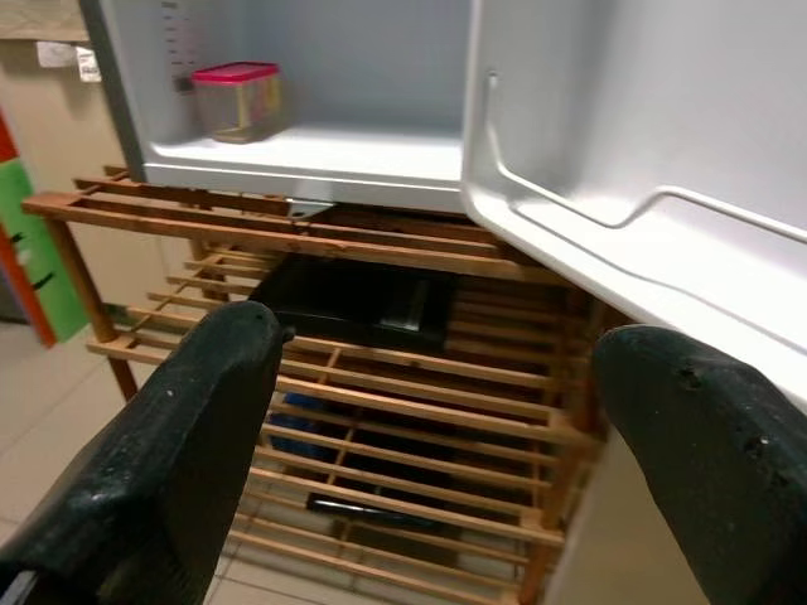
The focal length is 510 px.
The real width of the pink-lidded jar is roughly eighty-nine millimetres.
